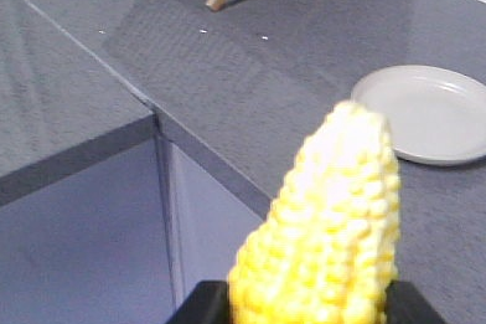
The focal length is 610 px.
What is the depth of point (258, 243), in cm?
11.3
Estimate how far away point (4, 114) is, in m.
0.75
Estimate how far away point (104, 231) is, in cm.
91.2
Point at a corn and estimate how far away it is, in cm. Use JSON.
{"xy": [326, 217], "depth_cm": 10.6}
